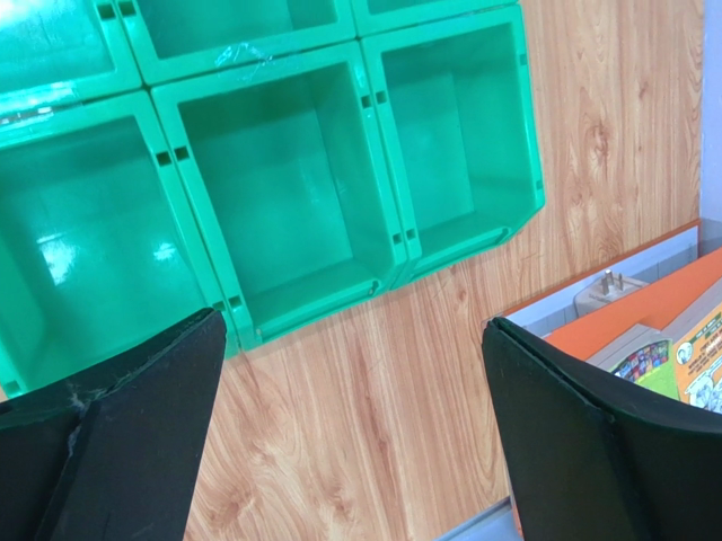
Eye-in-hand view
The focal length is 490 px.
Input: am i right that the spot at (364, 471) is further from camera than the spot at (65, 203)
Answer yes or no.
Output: yes
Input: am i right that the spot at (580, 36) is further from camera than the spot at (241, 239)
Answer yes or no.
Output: yes
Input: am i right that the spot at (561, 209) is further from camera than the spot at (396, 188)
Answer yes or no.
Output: yes
